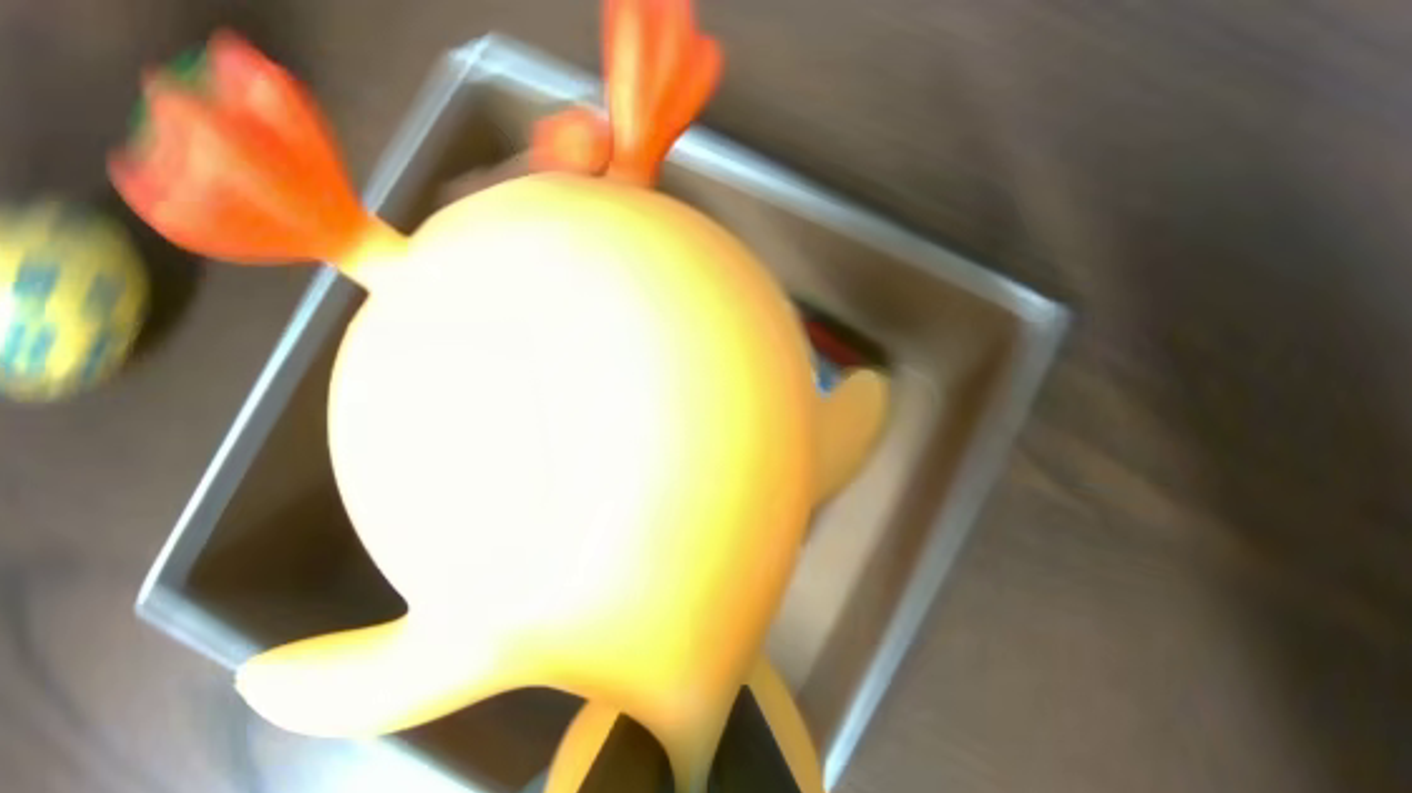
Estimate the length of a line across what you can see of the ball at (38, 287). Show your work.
Actual size ≈ 7.5 cm
Endpoints: (4, 393), (66, 204)
Size in the image = √((66 − 4)² + (393 − 204)²) = 199 px
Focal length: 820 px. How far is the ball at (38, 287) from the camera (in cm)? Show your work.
Distance = focal length × actual size / size in the image = 820 × 7.5 / 199 = 30.9 cm
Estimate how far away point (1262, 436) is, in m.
0.309
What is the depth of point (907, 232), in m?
0.328
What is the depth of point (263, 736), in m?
0.314
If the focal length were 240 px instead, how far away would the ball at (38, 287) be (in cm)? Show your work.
Distance = focal length × actual size / size in the image = 240 × 7.5 / 199 = 9.0 cm
